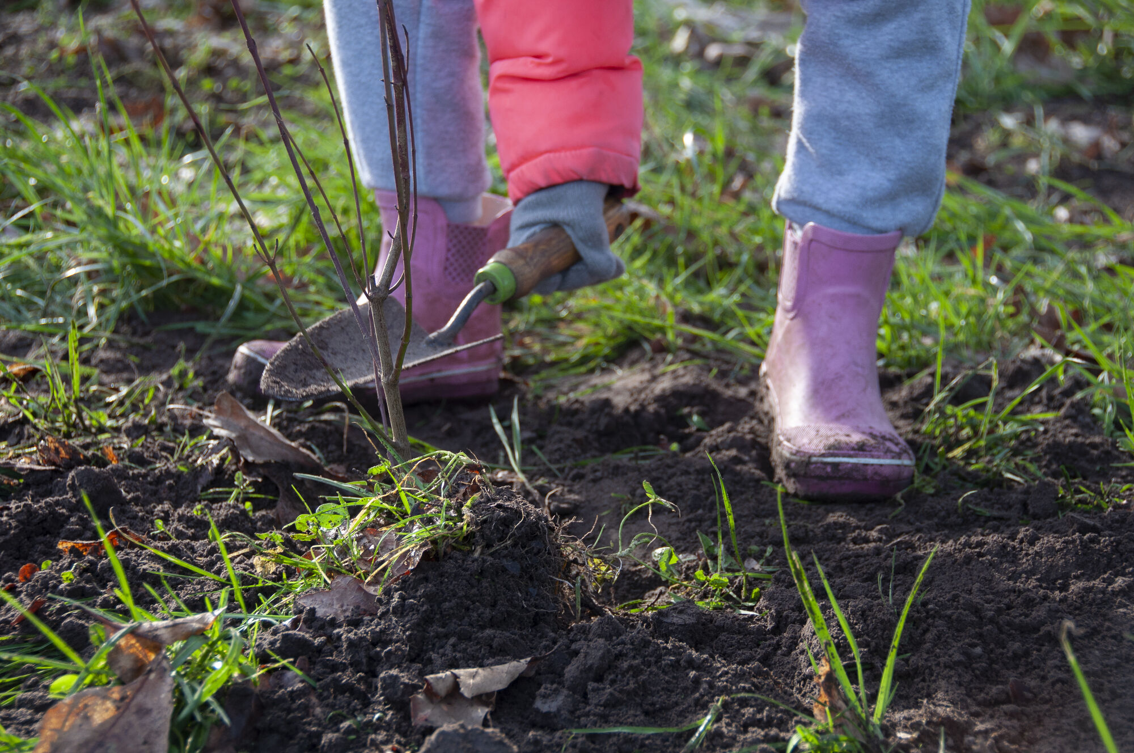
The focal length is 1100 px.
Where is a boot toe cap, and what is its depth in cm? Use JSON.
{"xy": [842, 461], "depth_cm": 66.6}
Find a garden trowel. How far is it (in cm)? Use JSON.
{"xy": [423, 345], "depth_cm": 69.6}
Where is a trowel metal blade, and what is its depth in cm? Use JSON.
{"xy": [343, 355], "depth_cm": 68.0}
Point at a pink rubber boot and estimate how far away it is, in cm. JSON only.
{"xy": [430, 301], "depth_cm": 78.5}
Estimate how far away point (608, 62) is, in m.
0.693
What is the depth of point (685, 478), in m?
0.687
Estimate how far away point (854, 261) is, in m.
0.713
